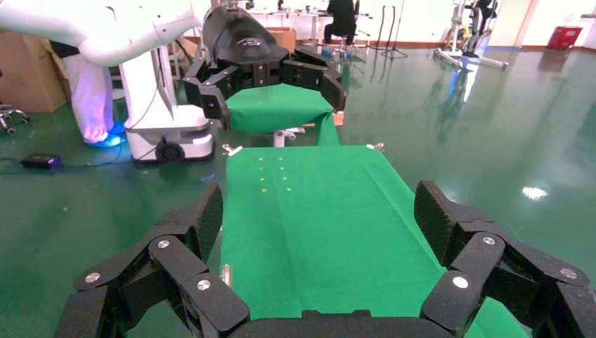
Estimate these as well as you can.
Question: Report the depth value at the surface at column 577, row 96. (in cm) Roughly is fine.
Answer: 310 cm

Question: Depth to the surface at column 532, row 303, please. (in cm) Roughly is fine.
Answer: 9 cm

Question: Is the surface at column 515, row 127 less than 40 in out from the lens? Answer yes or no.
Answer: no

